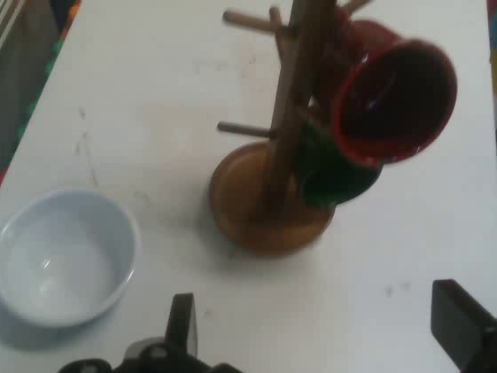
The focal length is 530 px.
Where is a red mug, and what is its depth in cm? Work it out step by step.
Position in the image: (385, 89)
Endpoints: (319, 74), (445, 123)
Span in the image = sqrt((445 - 319)^2 + (123 - 74)^2) = 135 px
Physical span: about 10.5 cm
Distance = focal length * physical span / span in the image = 530 * 10.5 / 135 = 41.2 cm
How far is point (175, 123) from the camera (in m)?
0.685
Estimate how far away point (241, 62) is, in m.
0.733
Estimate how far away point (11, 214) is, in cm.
62.0
